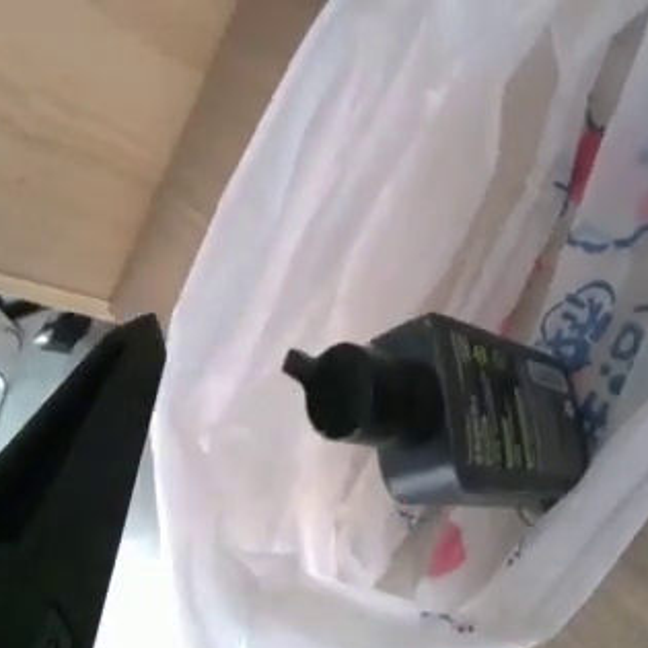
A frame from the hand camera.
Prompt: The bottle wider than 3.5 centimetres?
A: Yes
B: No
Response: A

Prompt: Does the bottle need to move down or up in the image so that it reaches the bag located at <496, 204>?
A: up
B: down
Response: A

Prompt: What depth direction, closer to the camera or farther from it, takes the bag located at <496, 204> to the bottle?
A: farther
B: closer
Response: B

